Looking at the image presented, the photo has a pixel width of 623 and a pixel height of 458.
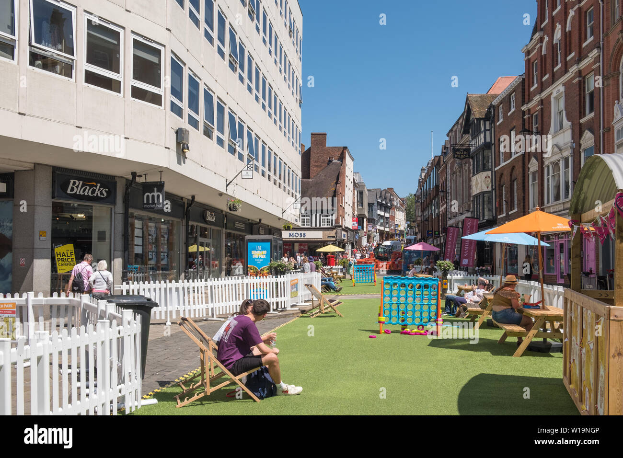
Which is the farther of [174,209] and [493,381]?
[174,209]

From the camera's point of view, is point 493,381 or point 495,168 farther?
point 495,168

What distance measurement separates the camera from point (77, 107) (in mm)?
12016

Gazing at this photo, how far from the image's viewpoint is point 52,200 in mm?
13117

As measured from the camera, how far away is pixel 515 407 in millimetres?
5426

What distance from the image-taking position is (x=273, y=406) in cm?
553

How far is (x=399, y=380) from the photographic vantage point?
6609 mm

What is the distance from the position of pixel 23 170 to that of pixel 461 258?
86.4 ft

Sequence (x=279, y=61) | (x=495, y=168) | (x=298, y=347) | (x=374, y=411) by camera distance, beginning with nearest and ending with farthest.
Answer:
(x=374, y=411) < (x=298, y=347) < (x=279, y=61) < (x=495, y=168)

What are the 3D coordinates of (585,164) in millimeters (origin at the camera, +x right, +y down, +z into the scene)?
(3153, -746, 5832)

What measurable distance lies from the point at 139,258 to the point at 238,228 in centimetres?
1287

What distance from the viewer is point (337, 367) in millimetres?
7398

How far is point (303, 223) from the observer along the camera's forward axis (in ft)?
189

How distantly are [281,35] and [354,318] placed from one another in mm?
23936

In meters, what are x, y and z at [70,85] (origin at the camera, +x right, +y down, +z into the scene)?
(-5.65, -3.37, 11.89)

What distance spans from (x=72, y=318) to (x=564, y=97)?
26314mm

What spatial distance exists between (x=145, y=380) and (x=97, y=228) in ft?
28.6

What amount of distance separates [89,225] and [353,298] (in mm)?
10367

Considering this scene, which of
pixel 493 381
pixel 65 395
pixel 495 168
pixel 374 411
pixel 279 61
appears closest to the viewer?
pixel 65 395

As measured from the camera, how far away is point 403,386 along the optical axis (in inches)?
247

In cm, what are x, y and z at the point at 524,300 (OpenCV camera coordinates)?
(530, 178, 1266)

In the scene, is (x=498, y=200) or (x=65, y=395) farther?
(x=498, y=200)

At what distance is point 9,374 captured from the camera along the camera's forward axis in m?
3.57
